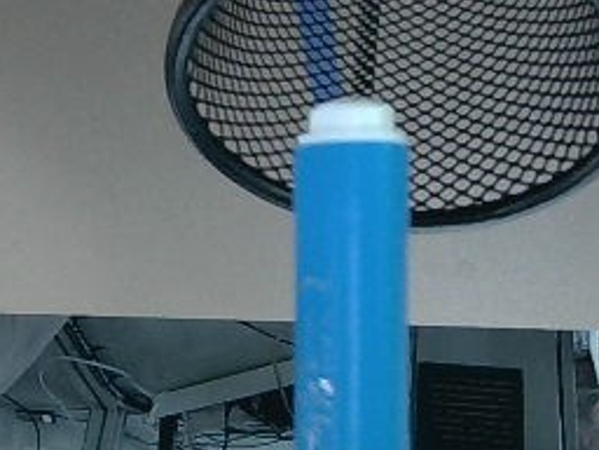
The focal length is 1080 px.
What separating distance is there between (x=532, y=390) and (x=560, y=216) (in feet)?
4.019

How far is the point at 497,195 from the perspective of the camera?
0.243m

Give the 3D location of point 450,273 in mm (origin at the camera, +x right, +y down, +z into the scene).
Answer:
(62, 20, 449)

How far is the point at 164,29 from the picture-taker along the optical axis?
34.5 cm

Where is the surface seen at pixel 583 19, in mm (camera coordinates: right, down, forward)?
(58, -42, 224)

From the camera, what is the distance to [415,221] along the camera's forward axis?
0.824ft

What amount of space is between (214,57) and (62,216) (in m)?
0.238

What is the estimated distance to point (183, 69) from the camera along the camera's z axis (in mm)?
209

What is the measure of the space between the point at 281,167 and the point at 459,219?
4.2 cm

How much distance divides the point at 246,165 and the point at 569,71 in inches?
2.84

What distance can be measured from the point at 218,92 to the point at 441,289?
249mm

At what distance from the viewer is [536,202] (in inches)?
9.31

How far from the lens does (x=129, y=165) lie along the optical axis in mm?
409

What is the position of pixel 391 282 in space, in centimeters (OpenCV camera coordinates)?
(1.0, 0.7, 12.3)

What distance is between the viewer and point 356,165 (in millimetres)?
122

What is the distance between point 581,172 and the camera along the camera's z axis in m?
0.226

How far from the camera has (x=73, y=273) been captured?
48.4cm
